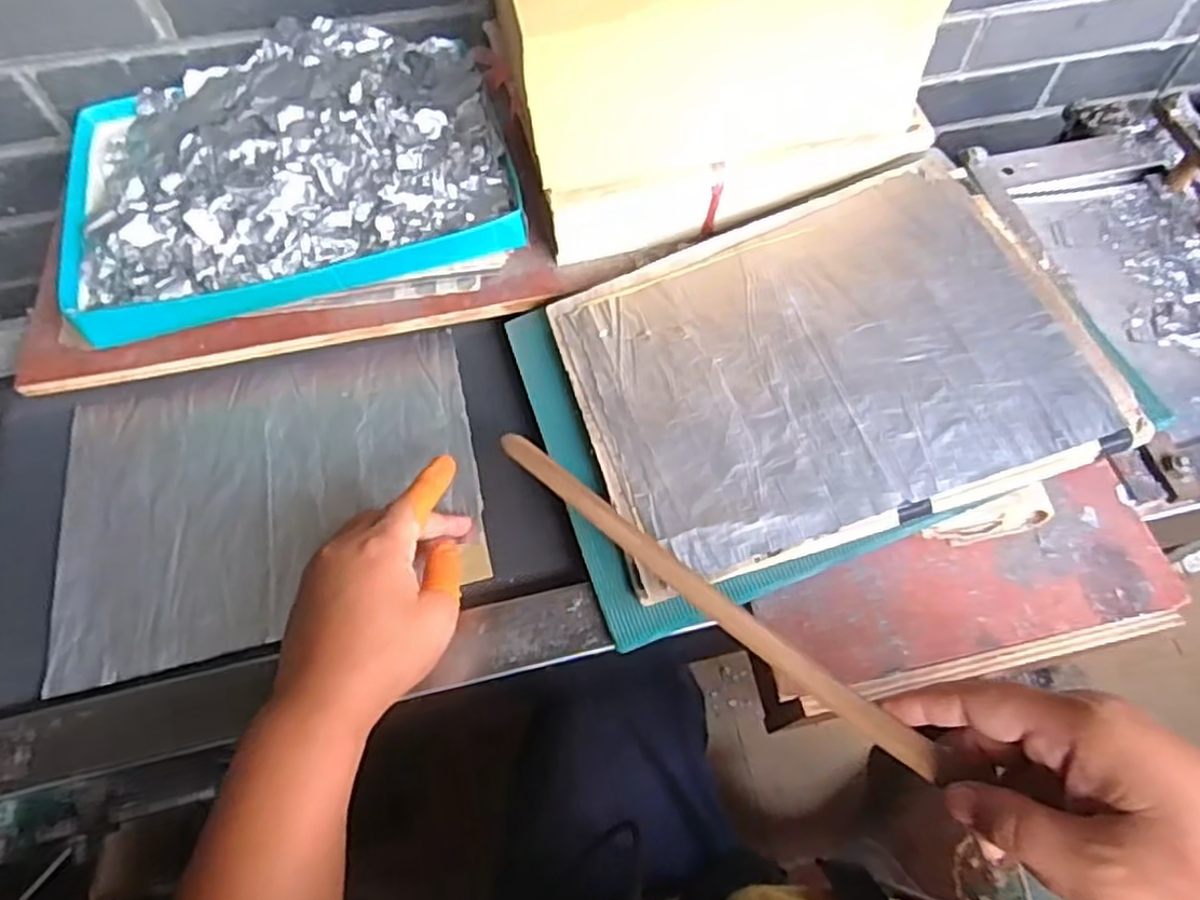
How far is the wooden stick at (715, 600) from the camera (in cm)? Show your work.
Edge pixels: (501, 441), (937, 770)
Actual size ≈ 26.4 cm
Size in pixels = √((937 − 501)² + (770 − 441)²) = 546 px
Focal length ≈ 750 px
Depth = focal length × actual size ÷ size in pixels = 750 × 26.4 ÷ 546 = 36.3 cm
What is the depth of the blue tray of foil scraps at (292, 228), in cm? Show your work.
Edge pixels: (60, 214), (498, 110)
Actual size ≈ 32.5 cm
Size in pixels = √((498 − 60)² + (214 − 110)²) = 450 px
Depth = focal length × actual size ÷ size in pixels = 750 × 32.5 ÷ 450 = 54.2 cm
